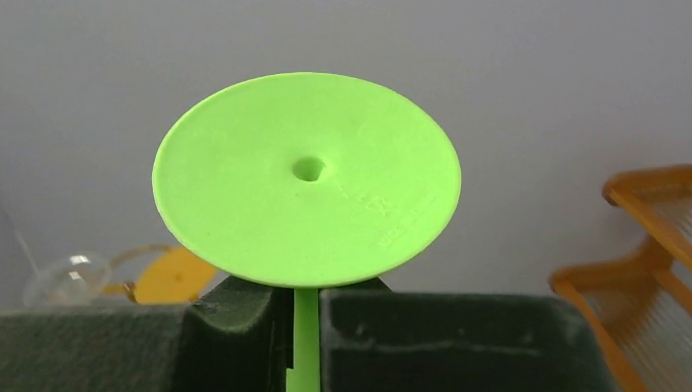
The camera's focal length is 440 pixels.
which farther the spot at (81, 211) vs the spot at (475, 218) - The spot at (81, 211).
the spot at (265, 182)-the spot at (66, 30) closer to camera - The spot at (265, 182).
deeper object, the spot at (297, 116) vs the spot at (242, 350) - The spot at (297, 116).
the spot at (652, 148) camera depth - 523 millimeters.
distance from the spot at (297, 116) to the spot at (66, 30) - 586 millimeters.
